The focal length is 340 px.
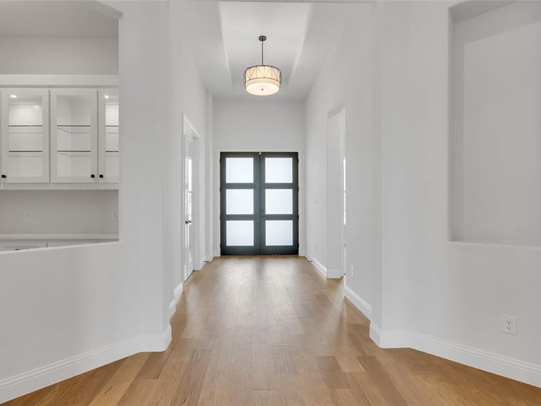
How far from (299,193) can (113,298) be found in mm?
5377

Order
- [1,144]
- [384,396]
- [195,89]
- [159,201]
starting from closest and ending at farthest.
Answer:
[384,396], [159,201], [1,144], [195,89]

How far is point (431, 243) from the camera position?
2.71 m

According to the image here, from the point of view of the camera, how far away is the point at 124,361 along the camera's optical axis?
8.15 feet

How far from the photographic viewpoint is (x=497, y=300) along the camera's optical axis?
7.85 ft

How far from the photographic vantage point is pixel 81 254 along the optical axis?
2352 millimetres

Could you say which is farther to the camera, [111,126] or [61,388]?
[111,126]

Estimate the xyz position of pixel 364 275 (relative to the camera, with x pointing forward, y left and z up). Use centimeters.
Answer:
(367, -100, -78)

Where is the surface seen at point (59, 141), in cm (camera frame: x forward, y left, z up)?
(353, 222, 64)

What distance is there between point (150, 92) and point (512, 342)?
313cm

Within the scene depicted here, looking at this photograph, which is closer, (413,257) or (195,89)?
(413,257)

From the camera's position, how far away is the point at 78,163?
3565 mm

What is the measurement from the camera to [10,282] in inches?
79.1

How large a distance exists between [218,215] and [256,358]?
504 centimetres

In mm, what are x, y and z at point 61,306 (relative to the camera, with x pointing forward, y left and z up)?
(2241, 1390, -687)

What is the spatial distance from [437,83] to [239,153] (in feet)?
17.0

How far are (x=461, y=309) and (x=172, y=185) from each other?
2.83m

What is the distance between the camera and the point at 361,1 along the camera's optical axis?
2.95m

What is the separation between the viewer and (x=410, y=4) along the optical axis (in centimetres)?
279

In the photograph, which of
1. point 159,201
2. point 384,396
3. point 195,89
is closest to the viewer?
point 384,396

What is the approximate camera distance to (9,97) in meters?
3.48

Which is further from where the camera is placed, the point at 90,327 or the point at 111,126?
the point at 111,126

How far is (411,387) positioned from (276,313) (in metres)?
1.64
